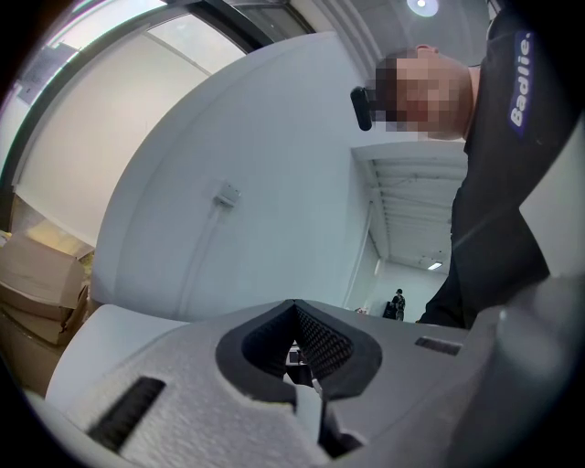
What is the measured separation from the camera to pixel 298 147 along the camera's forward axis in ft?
2.463

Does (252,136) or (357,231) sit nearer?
(252,136)

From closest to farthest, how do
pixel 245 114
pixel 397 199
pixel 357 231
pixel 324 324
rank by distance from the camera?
pixel 324 324, pixel 245 114, pixel 357 231, pixel 397 199

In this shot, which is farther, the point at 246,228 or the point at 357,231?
the point at 357,231

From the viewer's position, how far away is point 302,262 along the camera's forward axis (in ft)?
3.022

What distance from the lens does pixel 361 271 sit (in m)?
2.930

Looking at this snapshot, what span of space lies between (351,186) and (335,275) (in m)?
0.969

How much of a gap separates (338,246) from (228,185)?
1141 mm

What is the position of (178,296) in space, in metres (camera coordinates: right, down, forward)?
(-0.433, 0.240, 0.405)

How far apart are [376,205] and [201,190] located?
243.4cm

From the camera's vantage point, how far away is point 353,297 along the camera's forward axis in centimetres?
286.1

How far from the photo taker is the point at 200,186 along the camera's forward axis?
430 mm

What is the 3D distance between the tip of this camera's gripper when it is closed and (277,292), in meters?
0.748

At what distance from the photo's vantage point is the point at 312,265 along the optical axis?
3.345 feet

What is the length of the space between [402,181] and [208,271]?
2331mm

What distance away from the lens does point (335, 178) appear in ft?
3.646

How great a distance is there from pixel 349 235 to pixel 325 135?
3.449 ft

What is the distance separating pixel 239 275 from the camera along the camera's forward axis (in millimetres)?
594

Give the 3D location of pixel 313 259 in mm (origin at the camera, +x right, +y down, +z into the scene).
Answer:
(146, 194, 1013)

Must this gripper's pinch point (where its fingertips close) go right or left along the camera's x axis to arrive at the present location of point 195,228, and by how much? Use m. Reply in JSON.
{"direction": "left", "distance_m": 0.365}

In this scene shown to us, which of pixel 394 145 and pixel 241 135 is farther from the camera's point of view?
pixel 394 145

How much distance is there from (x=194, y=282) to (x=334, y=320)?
0.572 meters

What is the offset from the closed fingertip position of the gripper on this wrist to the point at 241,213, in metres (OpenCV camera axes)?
(-0.230, -0.139, 0.460)

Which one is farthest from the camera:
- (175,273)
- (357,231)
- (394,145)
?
(357,231)

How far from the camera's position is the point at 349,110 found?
1229 mm

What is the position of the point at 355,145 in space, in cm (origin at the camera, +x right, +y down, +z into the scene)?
(65.3, -93.0, 124.9)

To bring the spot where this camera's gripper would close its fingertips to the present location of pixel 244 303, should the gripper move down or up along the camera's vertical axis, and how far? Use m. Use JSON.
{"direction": "down", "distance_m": 0.302}
